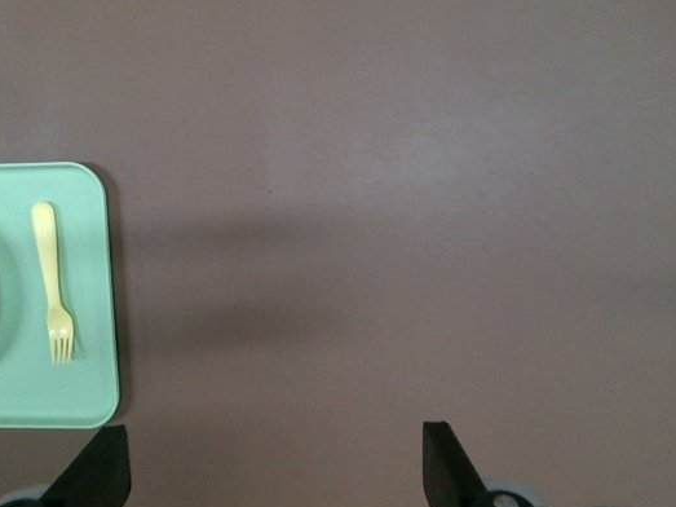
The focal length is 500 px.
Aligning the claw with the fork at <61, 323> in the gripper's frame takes 23 cm left and 5 cm down.
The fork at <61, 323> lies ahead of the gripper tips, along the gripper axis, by 33 cm.
